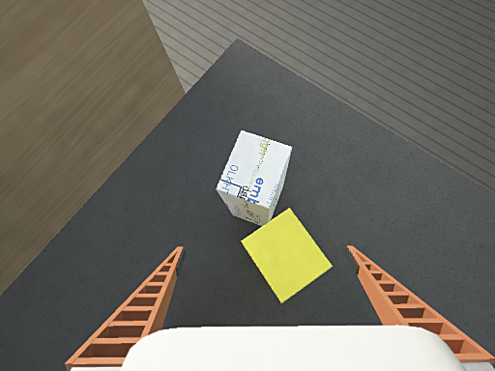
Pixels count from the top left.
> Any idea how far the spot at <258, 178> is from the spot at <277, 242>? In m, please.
0.06 meters
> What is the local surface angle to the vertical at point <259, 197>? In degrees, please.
89 deg
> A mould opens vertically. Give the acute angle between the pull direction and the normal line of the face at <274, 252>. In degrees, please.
0 deg
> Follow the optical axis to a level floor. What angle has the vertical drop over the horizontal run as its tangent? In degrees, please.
74 deg
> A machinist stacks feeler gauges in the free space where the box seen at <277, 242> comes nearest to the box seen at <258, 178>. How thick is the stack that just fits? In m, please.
0.01 meters
